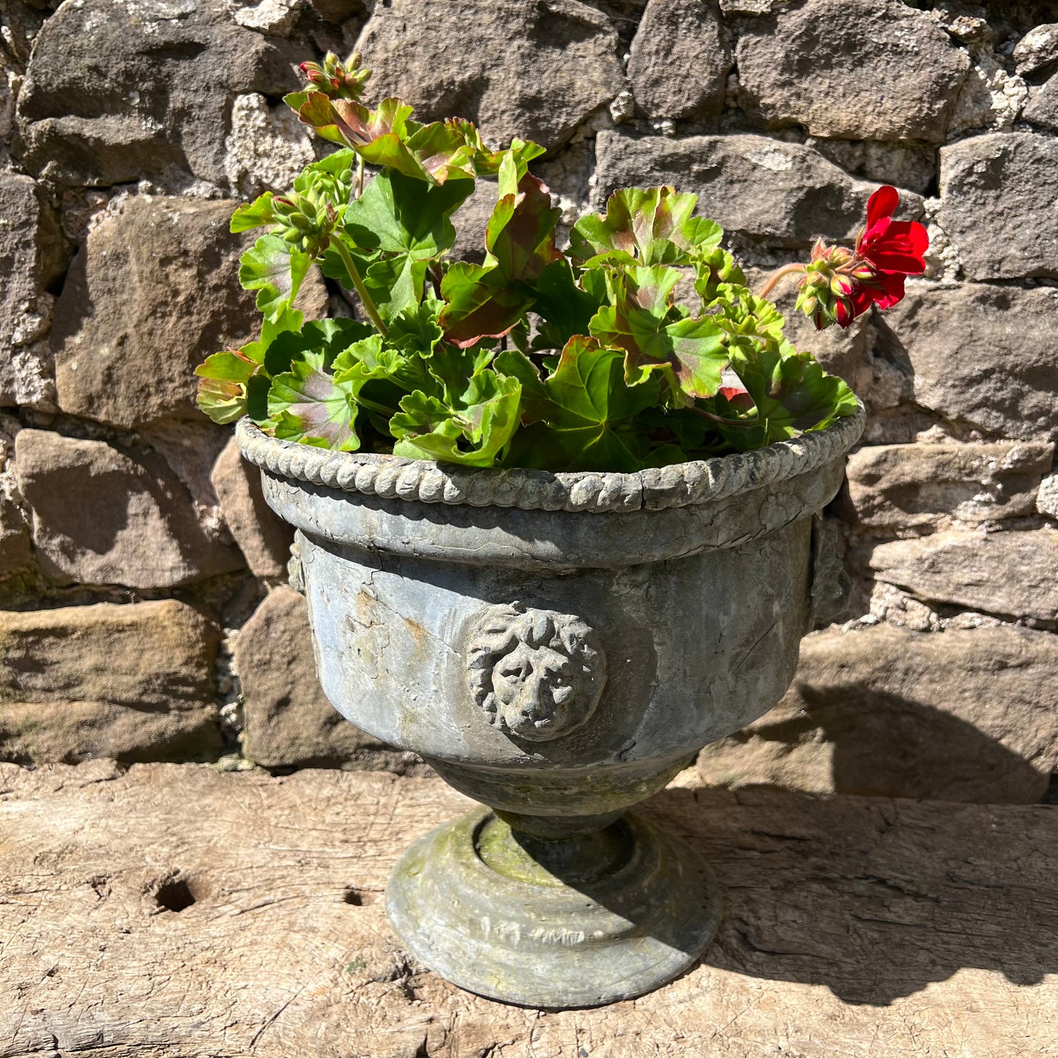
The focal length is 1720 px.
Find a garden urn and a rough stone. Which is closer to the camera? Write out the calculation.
Garden urn: pixel (559, 682), depth ≈ 93.8 cm
Rough stone: pixel (745, 185), depth ≈ 117.3 cm
Depths: 93.8 < 117.3
Closer: garden urn
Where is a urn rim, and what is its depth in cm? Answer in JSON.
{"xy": [544, 482], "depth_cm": 90.6}
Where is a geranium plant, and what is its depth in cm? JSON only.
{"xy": [520, 309], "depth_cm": 96.5}
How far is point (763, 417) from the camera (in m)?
0.98
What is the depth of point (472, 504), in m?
0.91
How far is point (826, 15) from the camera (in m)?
1.13
